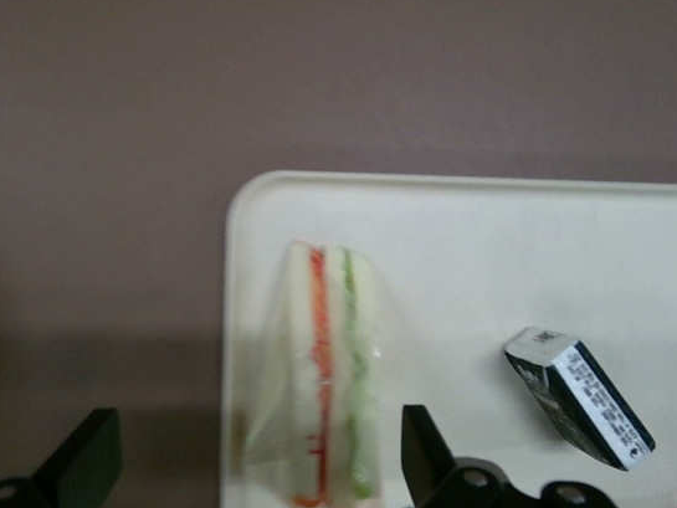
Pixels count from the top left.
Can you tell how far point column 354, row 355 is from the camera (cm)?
The camera is 28.9 cm from point column 354, row 355.
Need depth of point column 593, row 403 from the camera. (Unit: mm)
Its depth is about 258 mm.
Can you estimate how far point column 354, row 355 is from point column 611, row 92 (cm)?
23.7 cm or so.
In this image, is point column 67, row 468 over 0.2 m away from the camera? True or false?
False
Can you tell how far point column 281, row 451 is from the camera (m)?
0.283 m.
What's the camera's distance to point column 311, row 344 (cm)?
Looks like 29.3 cm.
